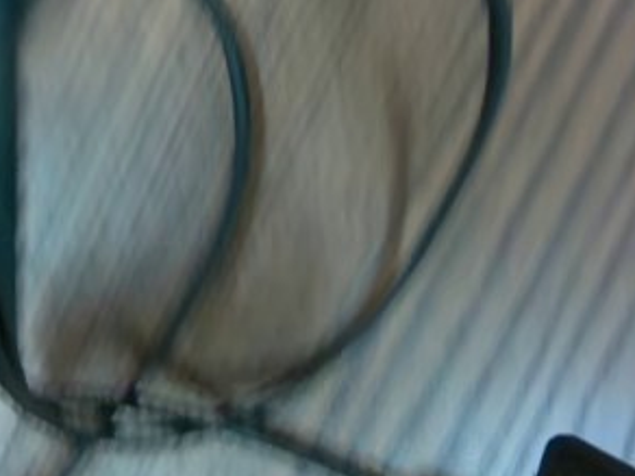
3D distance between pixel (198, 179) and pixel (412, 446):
71 millimetres
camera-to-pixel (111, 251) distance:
144 millimetres
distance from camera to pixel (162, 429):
149 millimetres
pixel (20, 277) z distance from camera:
143 millimetres
